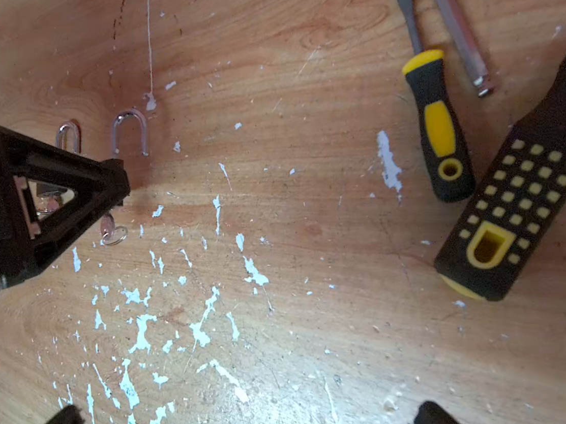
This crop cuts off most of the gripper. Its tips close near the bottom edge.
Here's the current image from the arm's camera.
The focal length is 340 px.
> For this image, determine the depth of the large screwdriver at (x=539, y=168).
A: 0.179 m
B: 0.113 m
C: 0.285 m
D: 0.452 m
B
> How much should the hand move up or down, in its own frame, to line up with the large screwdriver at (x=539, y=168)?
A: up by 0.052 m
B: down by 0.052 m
A
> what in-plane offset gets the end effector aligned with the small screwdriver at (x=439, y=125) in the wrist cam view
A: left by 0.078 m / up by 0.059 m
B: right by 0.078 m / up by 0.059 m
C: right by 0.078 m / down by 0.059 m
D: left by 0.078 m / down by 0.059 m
B
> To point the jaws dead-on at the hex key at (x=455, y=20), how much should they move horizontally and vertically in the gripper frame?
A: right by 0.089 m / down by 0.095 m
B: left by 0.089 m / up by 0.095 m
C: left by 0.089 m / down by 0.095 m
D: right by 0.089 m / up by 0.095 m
D
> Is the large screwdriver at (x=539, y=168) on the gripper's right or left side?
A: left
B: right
B
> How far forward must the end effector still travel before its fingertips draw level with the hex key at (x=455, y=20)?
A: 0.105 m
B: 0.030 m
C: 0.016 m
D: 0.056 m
A
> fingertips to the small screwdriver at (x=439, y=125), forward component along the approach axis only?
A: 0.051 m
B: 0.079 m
B
